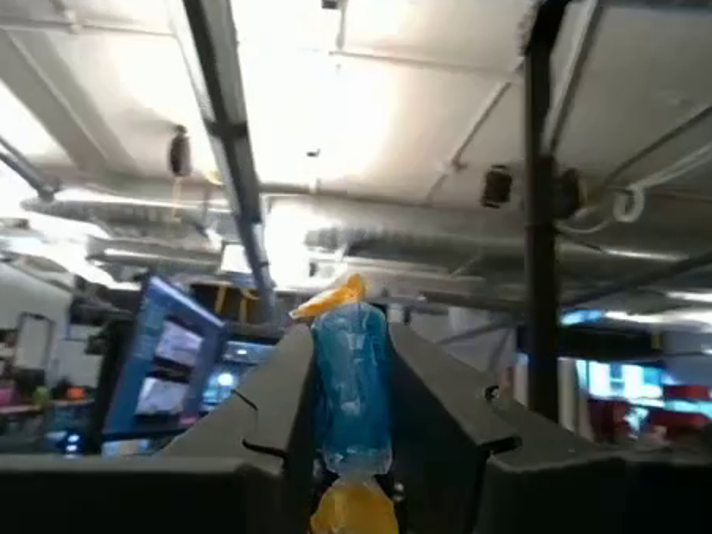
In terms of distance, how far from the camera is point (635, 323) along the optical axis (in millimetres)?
5224

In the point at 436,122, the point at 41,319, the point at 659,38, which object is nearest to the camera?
the point at 659,38

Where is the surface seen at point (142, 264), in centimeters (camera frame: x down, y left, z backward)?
(-2.4, 217.6, -501.2)

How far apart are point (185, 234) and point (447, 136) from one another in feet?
8.50

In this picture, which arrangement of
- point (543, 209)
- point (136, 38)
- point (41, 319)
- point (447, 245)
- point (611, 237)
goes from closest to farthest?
1. point (543, 209)
2. point (136, 38)
3. point (611, 237)
4. point (447, 245)
5. point (41, 319)

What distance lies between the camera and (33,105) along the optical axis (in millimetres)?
3223

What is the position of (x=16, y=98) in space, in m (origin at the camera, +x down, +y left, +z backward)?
(-1.122, 2.254, -3.159)

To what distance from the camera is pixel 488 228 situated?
4.23 m

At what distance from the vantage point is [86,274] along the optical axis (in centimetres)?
499.7

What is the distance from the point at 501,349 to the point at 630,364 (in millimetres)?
1178

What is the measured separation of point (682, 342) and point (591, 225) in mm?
2257

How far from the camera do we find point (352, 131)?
3254 millimetres

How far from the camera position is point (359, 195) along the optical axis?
158.63 inches

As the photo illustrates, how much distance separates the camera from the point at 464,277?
503.5 cm

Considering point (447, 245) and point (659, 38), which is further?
point (447, 245)

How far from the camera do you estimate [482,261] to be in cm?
465.3

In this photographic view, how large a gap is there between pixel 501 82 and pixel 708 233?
2.21m

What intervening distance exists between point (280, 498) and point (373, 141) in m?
3.39

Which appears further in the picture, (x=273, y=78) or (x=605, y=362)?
(x=605, y=362)

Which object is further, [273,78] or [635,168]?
[635,168]

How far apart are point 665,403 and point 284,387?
18.963ft

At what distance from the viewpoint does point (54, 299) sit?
200.59 inches

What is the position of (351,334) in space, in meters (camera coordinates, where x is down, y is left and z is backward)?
(0.013, 0.001, -0.097)
